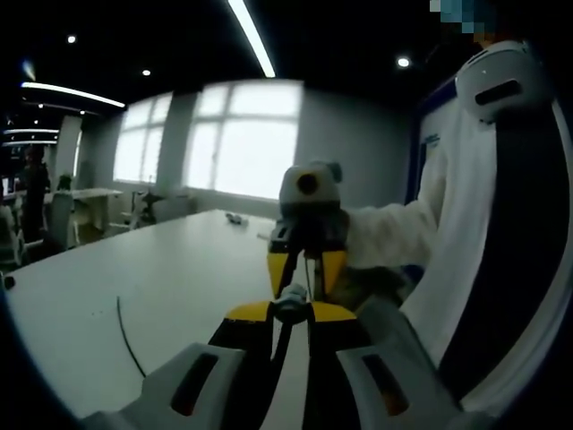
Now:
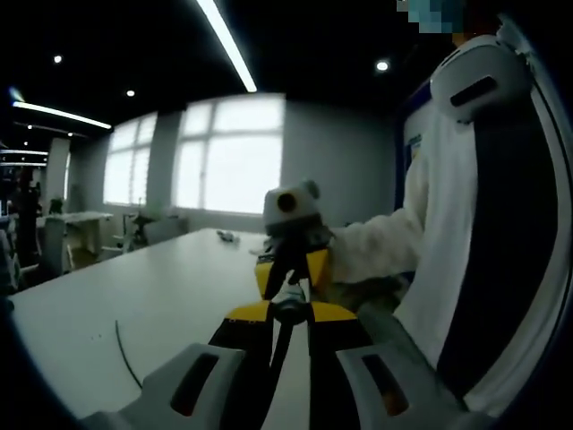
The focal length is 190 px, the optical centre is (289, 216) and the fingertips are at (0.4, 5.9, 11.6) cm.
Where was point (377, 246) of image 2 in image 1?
[389, 234]
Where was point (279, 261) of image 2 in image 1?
[292, 248]
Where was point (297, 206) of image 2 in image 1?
[318, 189]
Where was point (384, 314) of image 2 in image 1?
[390, 308]
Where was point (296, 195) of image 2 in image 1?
[319, 177]
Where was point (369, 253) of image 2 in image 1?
[380, 239]
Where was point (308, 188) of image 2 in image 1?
[331, 171]
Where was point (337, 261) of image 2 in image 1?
[351, 246]
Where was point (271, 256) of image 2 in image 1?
[285, 244]
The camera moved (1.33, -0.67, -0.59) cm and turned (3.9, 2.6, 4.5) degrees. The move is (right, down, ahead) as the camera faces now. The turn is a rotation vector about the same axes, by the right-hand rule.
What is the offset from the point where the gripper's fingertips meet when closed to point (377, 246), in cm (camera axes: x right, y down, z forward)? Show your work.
Match in image 1: (389, 234)
Lens distortion: small
Without the rotation = (389, 234) rotated by (-3.9, -2.6, -4.5) degrees = (381, 239)
Shift in y = 239 - 246 = -7 px, too small to triangulate
Depth by eye ≈ 31.6 cm
Right of the camera ≈ 16.1 cm
Down from the camera ≈ 5.5 cm
From the fingertips = (right, down, depth) - fingertips = (16.1, 5.5, 31.6) - (0.4, 5.9, 11.6) = (15.7, -0.4, 20.0) cm
Would the fingertips close on that exact spot? no
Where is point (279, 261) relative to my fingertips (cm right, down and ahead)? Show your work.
Match in image 1: (292, 248)
Lens distortion: small
Without the rotation = (292, 248) rotated by (-3.9, -2.6, -4.5) degrees = (286, 261)
Shift in x = 286 - 279 = 7 px, too small to triangulate
Depth by eye ≈ 19.3 cm
Right of the camera = (x - centre x) * depth / focal length = (279 - 289) * 19.3 / 190 = -1.0 cm
Down from the camera = (y - centre y) * depth / focal length = (261 - 216) * 19.3 / 190 = 4.6 cm
From the fingertips = (right, down, depth) - fingertips = (-1.0, 4.6, 19.3) - (0.4, 5.9, 11.6) = (-1.4, -1.3, 7.7) cm
Would the fingertips close on that exact spot? no
